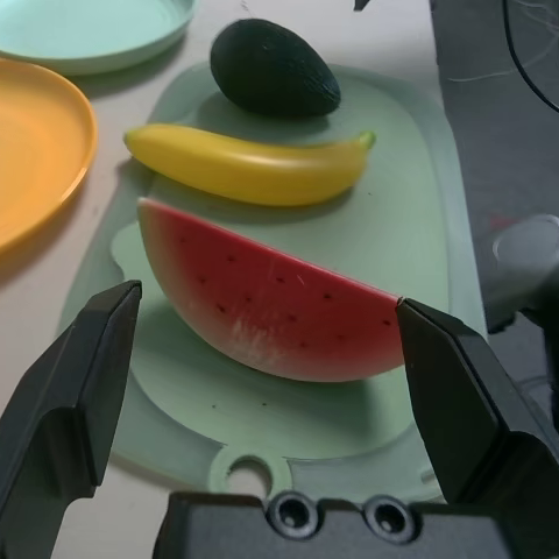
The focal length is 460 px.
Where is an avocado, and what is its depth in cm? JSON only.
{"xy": [267, 70], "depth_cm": 30.7}
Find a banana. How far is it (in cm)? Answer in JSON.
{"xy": [223, 165], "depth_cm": 27.4}
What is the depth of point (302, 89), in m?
0.31
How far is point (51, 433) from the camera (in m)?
0.08
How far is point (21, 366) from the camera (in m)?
0.22
